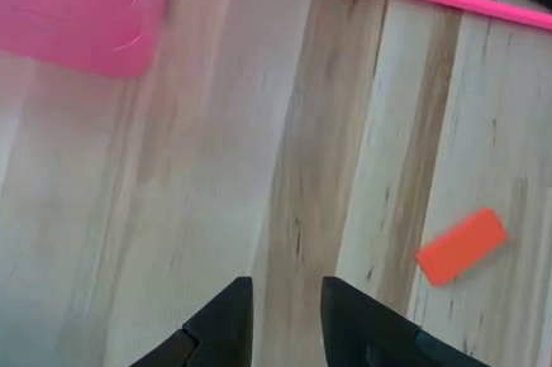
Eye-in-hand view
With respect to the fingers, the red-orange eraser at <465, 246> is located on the right.
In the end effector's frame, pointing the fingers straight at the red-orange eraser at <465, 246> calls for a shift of 11 cm right and 3 cm down.
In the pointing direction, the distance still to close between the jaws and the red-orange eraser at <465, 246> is 11 cm.
